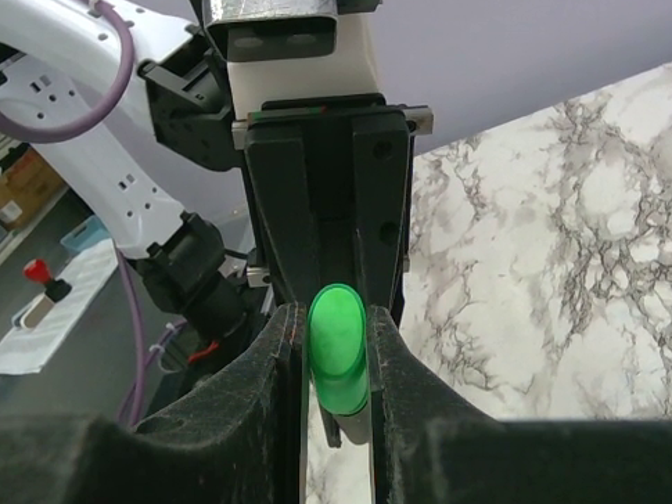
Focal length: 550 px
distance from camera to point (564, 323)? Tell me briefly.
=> 41 cm.
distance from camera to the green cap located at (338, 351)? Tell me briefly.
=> 13 cm.
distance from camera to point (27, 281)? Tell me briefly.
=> 227 cm.
